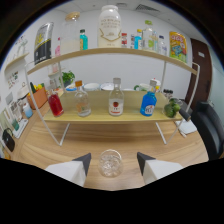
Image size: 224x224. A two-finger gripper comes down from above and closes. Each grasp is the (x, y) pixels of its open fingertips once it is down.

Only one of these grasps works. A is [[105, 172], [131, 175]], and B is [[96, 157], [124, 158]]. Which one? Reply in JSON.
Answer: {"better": "B", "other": "finger_hits_object"}

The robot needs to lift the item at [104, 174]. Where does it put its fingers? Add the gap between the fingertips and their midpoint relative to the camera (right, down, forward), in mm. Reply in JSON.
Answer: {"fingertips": [[96, 167], [124, 166]], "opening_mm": 90, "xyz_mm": [-5, 177, 242]}

